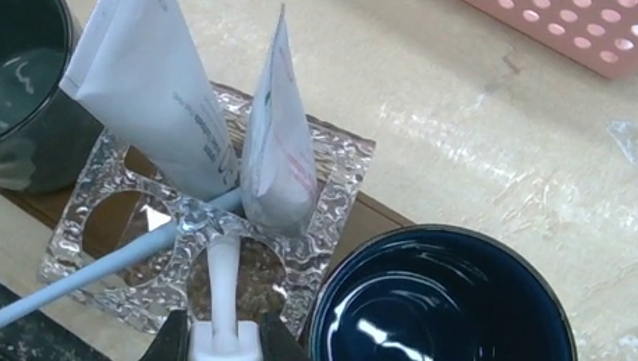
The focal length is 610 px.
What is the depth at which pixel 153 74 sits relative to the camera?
0.159 meters

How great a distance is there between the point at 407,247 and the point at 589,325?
149 millimetres

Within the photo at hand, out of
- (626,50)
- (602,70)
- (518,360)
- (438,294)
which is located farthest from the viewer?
(602,70)

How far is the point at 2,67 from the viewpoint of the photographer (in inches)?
12.02

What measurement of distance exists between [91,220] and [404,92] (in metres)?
0.199

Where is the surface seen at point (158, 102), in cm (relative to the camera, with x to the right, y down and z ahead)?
(-4.5, -2.2, 16.4)

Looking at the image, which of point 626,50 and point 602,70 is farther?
point 602,70

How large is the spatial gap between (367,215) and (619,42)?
153 millimetres

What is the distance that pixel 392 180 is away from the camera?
0.340 m

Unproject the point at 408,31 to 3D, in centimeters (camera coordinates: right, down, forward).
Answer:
(5.1, -8.7, 36.2)

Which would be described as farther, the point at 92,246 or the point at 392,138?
the point at 392,138

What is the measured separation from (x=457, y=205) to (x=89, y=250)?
0.654 feet

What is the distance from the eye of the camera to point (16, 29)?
285mm

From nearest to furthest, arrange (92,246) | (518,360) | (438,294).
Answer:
1. (92,246)
2. (518,360)
3. (438,294)

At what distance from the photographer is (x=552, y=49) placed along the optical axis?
1.191 feet

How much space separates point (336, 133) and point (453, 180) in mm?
134

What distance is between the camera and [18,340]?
0.313 meters

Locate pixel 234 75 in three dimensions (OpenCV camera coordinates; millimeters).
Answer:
(-50, -61, 351)

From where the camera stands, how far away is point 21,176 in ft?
0.849

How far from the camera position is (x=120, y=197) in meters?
0.224

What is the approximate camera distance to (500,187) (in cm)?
34.2

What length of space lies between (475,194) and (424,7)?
0.114m
